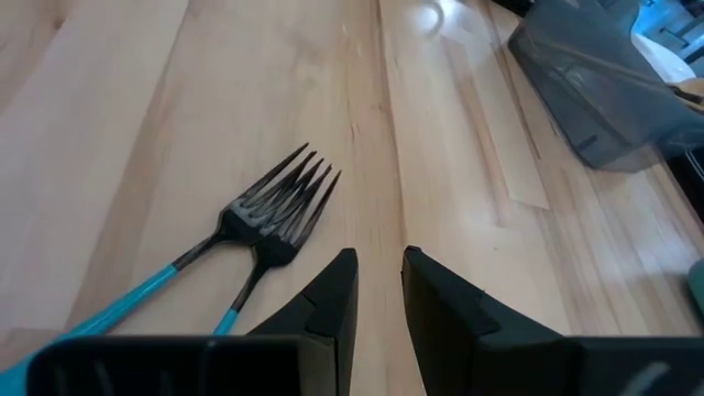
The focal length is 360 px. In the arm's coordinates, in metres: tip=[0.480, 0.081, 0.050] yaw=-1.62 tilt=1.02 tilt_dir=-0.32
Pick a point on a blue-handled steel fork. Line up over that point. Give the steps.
Blue-handled steel fork: at (262, 216)
Where the gripper would land: (319, 313)
Error right in the image ≈ -0.032 m
Error up in the image ≈ 0.038 m
Image right, in the arm's axes = (cos(yaw), sin(yaw)) = (cos(-1.62), sin(-1.62)) = (-0.049, -0.999)
Image up, in the arm's axes = (-sin(yaw), cos(yaw)) = (0.999, -0.049)
Move = error right · image right + error up · image up = -0.032 · (-0.049, -0.999) + 0.038 · (0.999, -0.049) = (0.040, 0.030) m
Goal = tip + move = (0.480, 0.081) + (0.040, 0.030) = (0.520, 0.111) m
Length of the move = √(0.040² + 0.030²) = 0.050 m
Lined up to begin with (within 0.02 m)? 0.050 ≥ 0.02, so no
